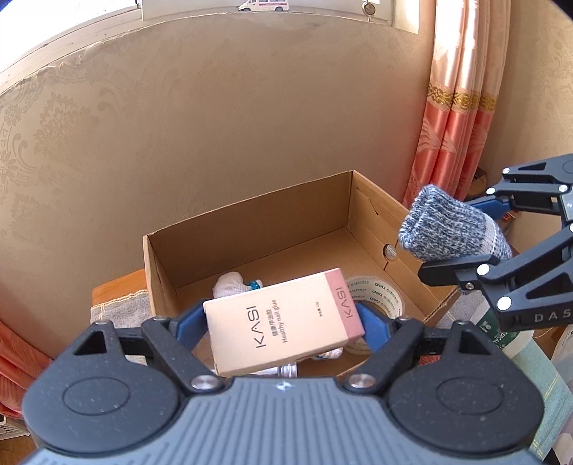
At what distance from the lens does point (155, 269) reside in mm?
262

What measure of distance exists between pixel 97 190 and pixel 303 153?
49.8 cm

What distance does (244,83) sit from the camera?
474 millimetres

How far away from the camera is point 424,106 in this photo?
720 mm

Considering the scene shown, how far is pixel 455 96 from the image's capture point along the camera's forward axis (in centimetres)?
56.1

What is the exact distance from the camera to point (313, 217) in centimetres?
37.9

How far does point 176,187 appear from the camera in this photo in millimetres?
552

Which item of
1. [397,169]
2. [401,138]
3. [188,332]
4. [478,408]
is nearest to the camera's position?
[478,408]

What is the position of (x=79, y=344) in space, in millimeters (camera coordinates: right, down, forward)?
(-69, 36, 66)

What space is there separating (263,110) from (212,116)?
113mm

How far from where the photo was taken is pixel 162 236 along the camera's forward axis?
0.285 metres

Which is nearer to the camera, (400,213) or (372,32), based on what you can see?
(400,213)

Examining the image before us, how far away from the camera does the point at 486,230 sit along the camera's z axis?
5.09 inches

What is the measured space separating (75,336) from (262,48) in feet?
3.254

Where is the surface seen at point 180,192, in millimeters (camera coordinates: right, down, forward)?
(-233, -109, 565)

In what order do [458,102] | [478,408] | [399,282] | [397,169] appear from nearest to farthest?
1. [478,408]
2. [399,282]
3. [458,102]
4. [397,169]

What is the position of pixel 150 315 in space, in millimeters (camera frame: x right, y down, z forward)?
(-177, 99, 315)

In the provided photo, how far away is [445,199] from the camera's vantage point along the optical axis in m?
0.145

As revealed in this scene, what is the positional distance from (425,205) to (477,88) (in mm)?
804

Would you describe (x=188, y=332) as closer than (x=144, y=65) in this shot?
Yes

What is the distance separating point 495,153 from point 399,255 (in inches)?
45.74

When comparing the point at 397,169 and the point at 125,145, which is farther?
the point at 397,169

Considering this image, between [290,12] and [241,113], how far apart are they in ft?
0.841
